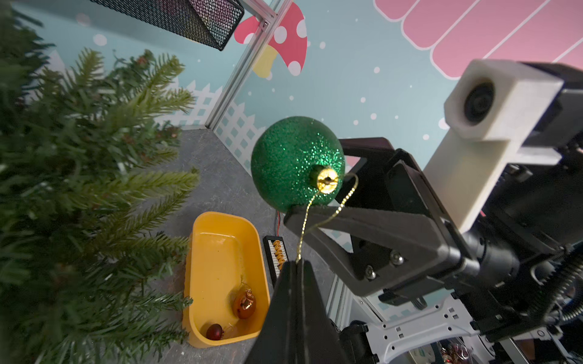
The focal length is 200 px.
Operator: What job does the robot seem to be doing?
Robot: Decorating a Christmas tree
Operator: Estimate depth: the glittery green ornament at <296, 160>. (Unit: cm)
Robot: About 10.6 centimeters.
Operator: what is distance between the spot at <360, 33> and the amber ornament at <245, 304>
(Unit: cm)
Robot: roughly 72.5 centimeters
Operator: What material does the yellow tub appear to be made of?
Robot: The yellow tub appears to be made of plastic.
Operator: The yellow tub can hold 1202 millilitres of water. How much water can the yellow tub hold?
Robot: The yellow tub can hold 1202 millilitres of water.
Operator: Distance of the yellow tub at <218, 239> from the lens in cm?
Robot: 53.0 centimeters.
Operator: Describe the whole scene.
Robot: A black gripper holds a glittery green bauble with a gold cap and gold string, close to the green branches of a tree. A yellow tub below holds an amber-copper bauble and a tiny dark red one. The pale blue wall behind is decorated with white dots, a picket fence and a red mushroom with white spots.
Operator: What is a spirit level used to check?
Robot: A spirit level is used to check whether a surface is perfectly horizontal or vertical.
